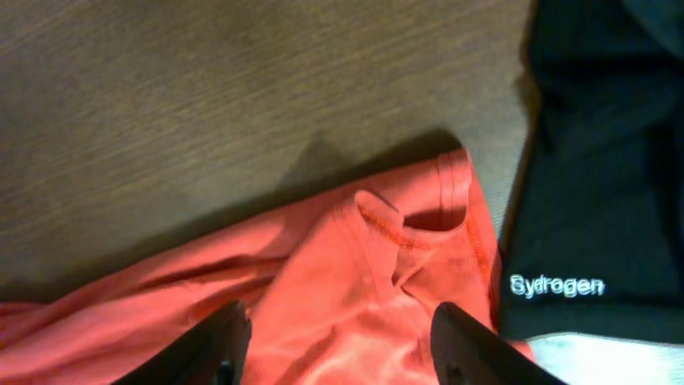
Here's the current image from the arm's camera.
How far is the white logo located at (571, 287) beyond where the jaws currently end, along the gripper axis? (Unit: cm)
About 7.8 cm along the axis.

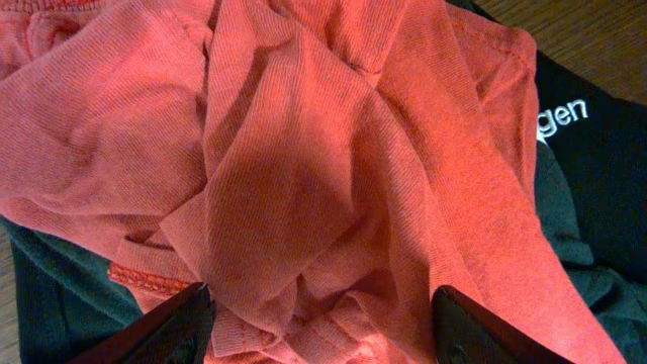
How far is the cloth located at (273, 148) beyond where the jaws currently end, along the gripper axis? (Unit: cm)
About 1.0 cm along the axis.

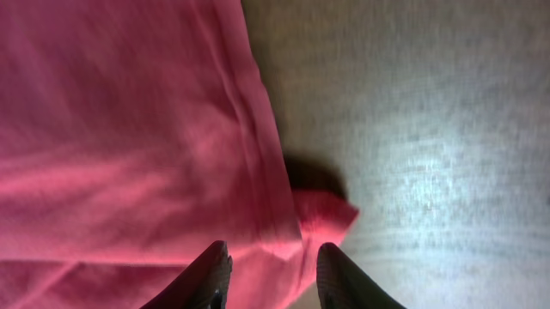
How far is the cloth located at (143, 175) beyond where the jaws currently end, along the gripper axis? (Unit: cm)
About 2.7 cm along the axis.

